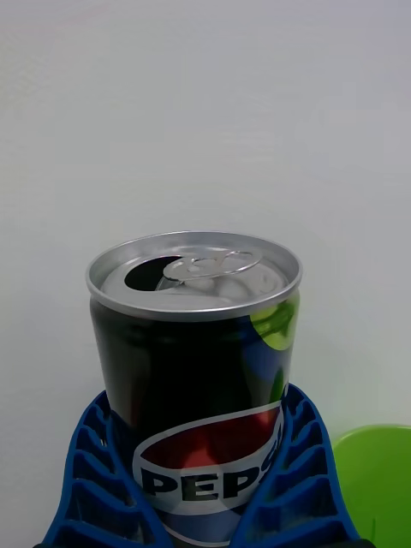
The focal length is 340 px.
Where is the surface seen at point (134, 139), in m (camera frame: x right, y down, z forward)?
(-0.041, -0.079, 0.195)

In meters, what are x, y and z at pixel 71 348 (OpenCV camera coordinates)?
(-0.078, 0.043, 0.198)

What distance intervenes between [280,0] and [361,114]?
95 mm

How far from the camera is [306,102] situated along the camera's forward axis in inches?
9.02

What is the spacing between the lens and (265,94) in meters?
0.217

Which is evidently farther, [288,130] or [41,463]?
[288,130]

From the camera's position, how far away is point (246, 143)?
0.215 meters

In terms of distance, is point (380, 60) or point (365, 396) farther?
point (365, 396)

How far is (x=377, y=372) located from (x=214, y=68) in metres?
0.291

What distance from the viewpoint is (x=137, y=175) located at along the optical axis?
0.656 ft

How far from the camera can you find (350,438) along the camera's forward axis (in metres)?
0.301

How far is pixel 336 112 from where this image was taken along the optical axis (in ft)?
0.786

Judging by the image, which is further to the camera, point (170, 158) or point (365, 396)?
point (365, 396)

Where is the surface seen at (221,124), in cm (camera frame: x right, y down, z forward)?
(1.1, -9.4, 20.8)

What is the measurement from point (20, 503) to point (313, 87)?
324 mm

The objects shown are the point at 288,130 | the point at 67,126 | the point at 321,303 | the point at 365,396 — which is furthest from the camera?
the point at 365,396

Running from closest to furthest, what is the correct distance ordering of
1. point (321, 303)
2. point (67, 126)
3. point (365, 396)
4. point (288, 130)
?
point (67, 126), point (288, 130), point (321, 303), point (365, 396)

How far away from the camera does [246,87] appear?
21.1 cm

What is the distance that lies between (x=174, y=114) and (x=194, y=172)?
35 mm

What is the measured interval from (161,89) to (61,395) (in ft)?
0.622

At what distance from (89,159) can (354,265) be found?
21.3 cm

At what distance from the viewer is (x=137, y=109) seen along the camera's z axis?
193mm

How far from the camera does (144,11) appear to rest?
0.191 m
